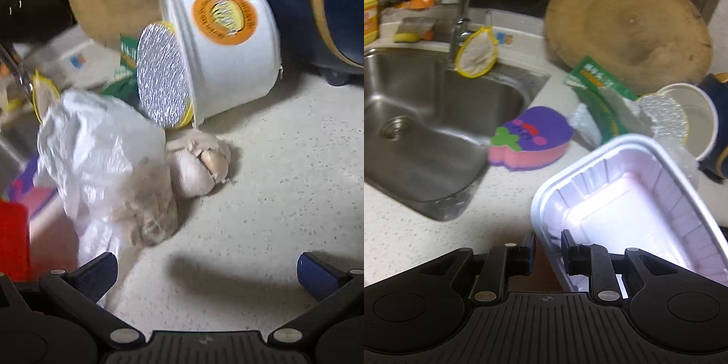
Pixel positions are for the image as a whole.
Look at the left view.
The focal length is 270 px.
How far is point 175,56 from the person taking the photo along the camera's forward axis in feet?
0.73

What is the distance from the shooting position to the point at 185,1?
6.22 inches

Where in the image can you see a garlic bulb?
[199,165]

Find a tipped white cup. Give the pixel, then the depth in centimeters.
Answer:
[221, 46], 16.9 centimeters

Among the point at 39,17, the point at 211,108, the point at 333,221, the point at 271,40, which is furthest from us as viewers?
the point at 39,17

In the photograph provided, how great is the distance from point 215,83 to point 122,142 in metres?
0.07

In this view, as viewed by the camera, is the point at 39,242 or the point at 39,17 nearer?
the point at 39,242

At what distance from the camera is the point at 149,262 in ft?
0.64

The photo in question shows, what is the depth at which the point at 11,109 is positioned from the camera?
75.4 centimetres

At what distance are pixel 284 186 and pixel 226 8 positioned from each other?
13.1 cm

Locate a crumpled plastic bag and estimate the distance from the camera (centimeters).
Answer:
[102,161], 17.8 centimeters

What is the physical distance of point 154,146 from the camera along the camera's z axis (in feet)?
0.60

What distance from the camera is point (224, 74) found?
0.18m

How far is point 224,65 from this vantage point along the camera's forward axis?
17.7 centimetres

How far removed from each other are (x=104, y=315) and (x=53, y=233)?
0.23 meters

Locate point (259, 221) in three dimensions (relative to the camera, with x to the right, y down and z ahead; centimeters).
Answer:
(5.0, 2.6, 17.5)

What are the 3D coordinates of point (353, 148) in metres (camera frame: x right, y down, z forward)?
(0.124, -0.026, 0.173)

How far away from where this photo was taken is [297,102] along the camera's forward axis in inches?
8.90

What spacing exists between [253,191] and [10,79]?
897mm

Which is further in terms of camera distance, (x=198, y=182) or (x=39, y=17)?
(x=39, y=17)
